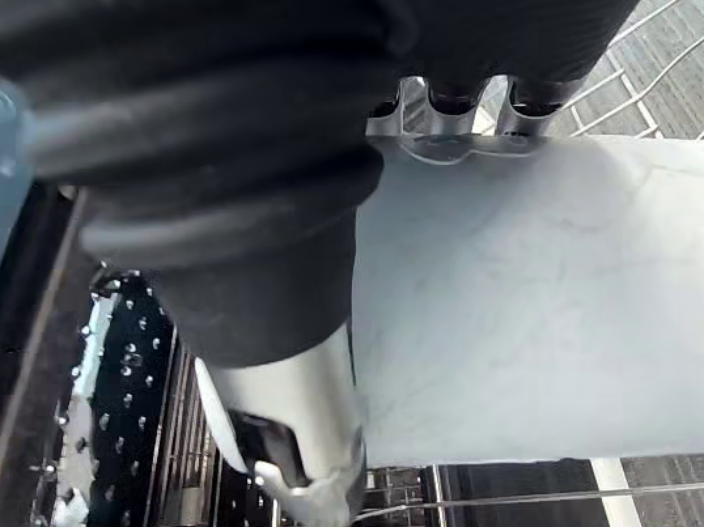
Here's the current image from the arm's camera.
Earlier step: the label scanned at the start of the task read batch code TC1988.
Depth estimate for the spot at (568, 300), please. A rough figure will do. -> About 84 mm.
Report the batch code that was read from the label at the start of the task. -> The batch code read from the label was TC1988.
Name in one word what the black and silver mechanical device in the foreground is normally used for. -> Gripping
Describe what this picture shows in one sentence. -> A black and silver robotic gripper is next to a large, pale, smooth flat panel, with wire racks and dark slatted surfaces behind it.
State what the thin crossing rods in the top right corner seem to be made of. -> They seem to be made of metal wire.
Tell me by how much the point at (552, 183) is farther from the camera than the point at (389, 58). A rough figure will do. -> Looks like 37 mm.
